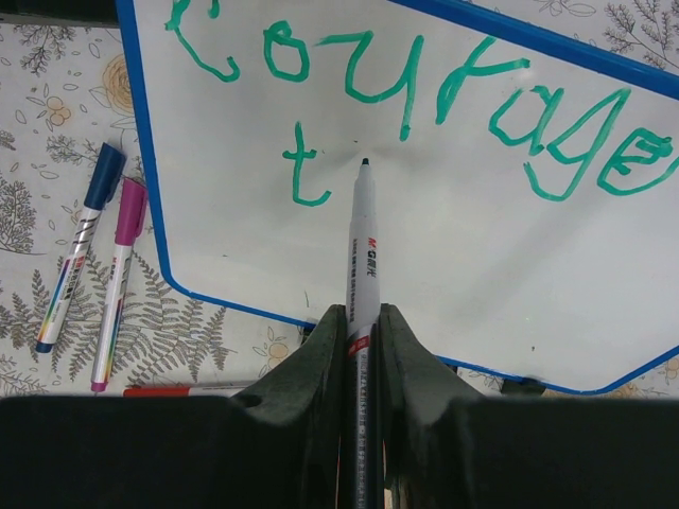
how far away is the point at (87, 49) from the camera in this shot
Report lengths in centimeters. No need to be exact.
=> It's about 30cm away.
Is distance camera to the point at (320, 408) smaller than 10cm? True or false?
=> True
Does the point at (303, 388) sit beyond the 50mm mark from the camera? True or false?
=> True
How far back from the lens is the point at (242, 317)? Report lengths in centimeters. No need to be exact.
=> Roughly 32cm.
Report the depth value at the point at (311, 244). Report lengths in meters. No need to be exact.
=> I'd say 0.24m.
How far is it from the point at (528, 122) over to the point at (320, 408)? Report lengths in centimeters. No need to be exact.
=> 13cm
